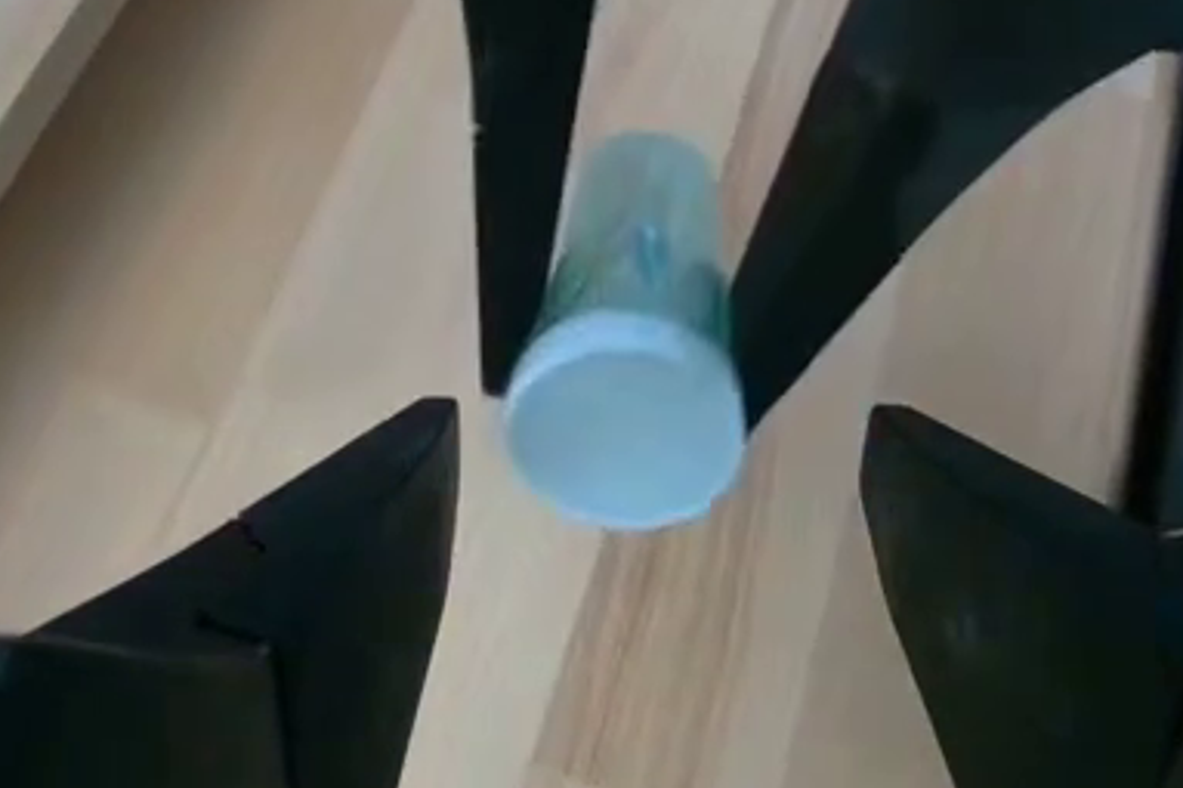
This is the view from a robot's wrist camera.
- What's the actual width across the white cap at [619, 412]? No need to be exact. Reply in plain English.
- The true width of the white cap at [619, 412] is 3 cm.
